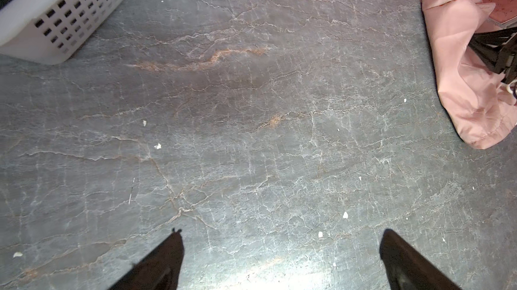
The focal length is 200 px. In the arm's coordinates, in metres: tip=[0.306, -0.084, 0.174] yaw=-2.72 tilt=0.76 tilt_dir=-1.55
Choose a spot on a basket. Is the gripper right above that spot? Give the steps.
Basket: pixel (61, 22)
Spot straight below the gripper: (232, 201)
Offset right in the image ≈ -0.154 m
Offset up in the image ≈ 0.146 m
Image right, in the arm's axes = (cos(yaw), sin(yaw)) = (cos(-2.72), sin(-2.72)) = (-0.912, -0.409)
Image up, in the arm's axes = (-sin(yaw), cos(yaw)) = (0.409, -0.912)
Move = offset right * image right + offset up * image up = -0.154 * (-0.912, -0.409) + 0.146 * (0.409, -0.912) = (0.200, -0.070) m
Target = tip + move = (0.306, -0.084) + (0.200, -0.070) = (0.506, -0.154) m
Length of the move = sqrt(0.200^2 + (-0.070)^2) = 0.212 m
Lined up (within 0.02 m)? 0.212 >= 0.02, so no
